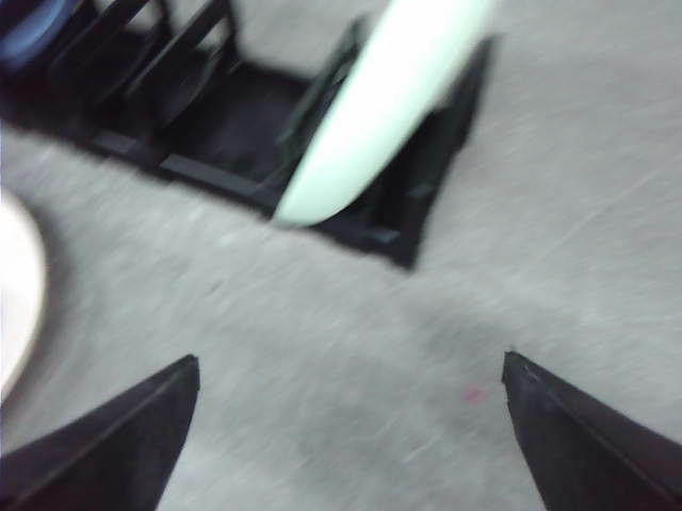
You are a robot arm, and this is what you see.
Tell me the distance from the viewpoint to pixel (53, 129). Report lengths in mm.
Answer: Close to 332 mm.
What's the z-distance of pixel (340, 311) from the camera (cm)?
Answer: I'd say 27.7 cm.
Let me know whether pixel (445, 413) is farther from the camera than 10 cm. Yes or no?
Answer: Yes.
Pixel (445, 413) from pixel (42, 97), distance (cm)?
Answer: Looks like 34.3 cm.
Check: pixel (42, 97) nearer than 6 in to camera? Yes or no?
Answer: No.
